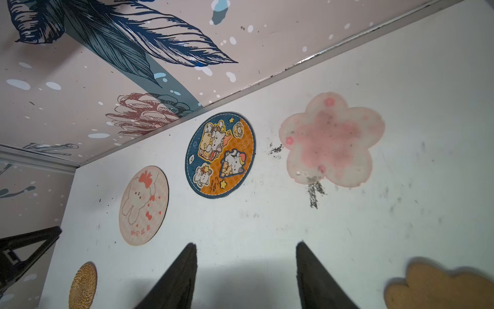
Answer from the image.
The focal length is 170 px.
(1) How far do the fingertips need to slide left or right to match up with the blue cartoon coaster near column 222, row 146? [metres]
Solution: left by 0.054
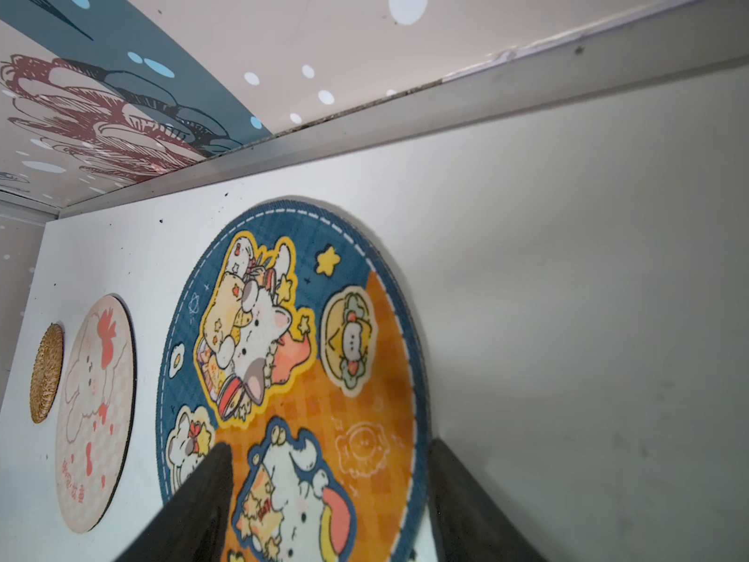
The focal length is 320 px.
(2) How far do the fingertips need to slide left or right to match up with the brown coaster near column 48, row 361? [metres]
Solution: left by 0.337
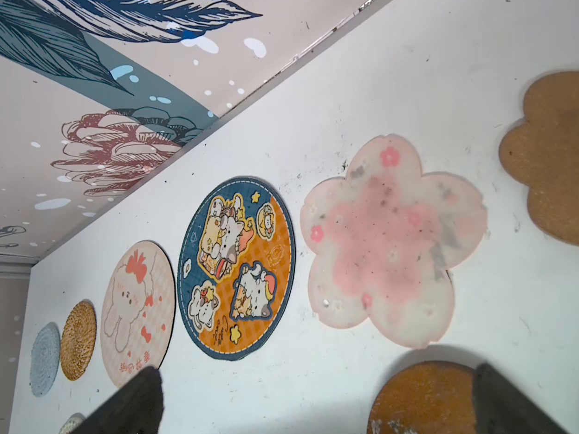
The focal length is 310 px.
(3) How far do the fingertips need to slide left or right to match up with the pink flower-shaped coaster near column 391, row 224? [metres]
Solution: right by 0.059
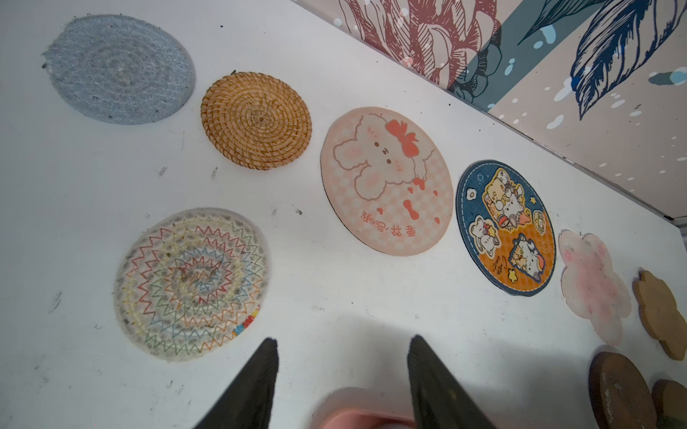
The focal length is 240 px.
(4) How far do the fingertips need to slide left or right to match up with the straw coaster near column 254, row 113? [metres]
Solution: left by 0.090
